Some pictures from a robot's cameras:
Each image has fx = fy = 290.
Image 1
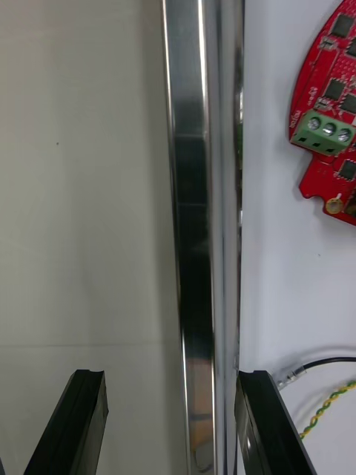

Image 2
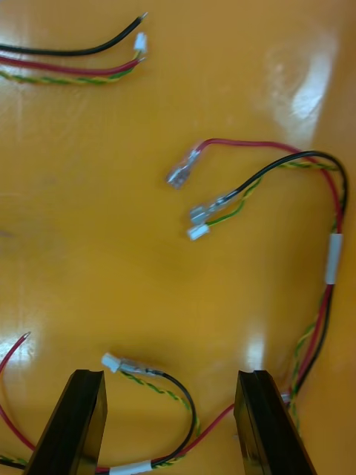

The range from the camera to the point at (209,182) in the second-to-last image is 9.0cm.
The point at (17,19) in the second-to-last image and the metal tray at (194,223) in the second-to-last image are 10.1cm apart.
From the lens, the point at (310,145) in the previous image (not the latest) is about 10.4cm away.
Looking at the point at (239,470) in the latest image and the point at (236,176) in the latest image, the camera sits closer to the point at (236,176) in the latest image.
